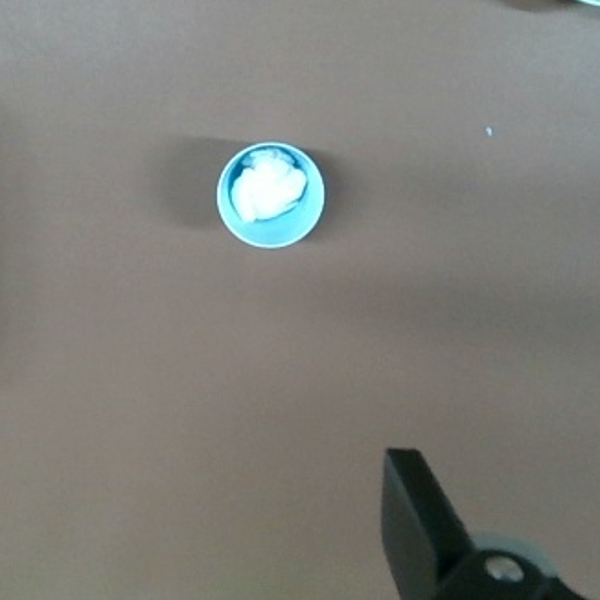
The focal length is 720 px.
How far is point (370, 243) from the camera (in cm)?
60.1
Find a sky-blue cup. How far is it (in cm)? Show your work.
Location: (276, 232)
Edges: (218, 195), (324, 195)
Apparent span = 324 - 218 = 106 px
Actual span ≈ 8.1 cm
Distance from the camera = focal length × actual span / apparent span = 720 × 8.1 / 106 = 55.0 cm
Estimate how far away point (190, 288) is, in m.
0.61
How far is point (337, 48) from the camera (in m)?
0.57
